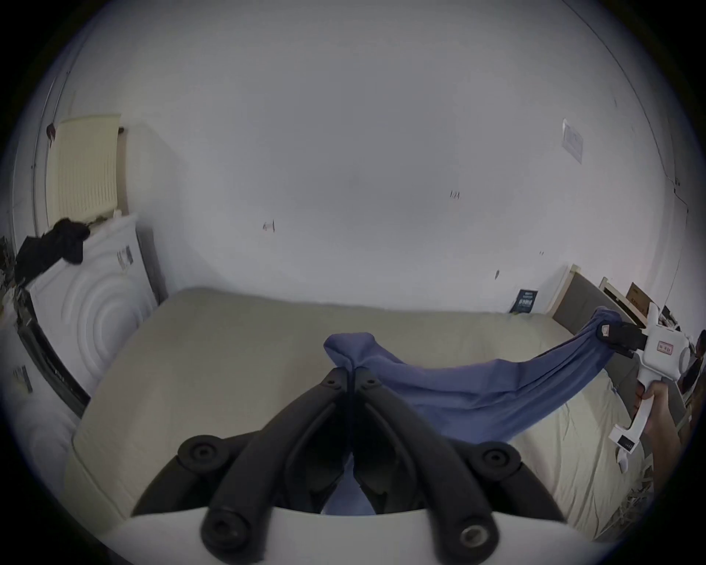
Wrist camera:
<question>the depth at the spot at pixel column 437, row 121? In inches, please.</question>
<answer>Looks like 20.7 inches.</answer>
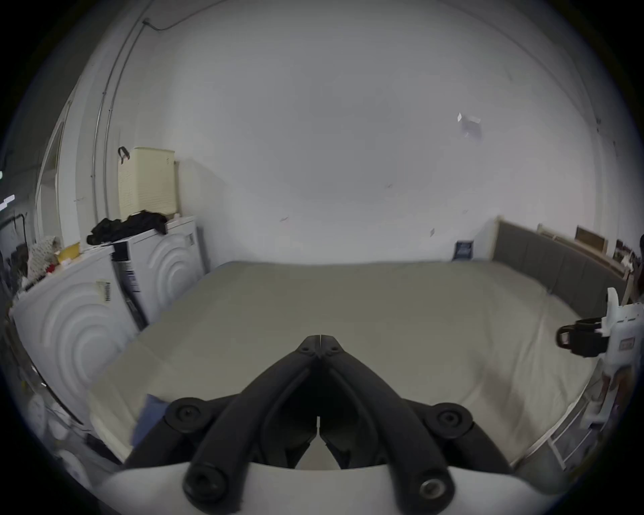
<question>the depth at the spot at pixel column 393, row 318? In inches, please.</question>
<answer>Looks like 25.6 inches.</answer>
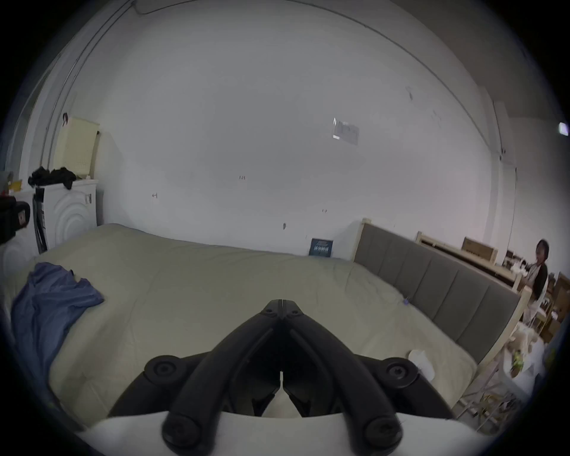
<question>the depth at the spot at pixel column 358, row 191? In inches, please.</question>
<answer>Looks like 48.0 inches.</answer>
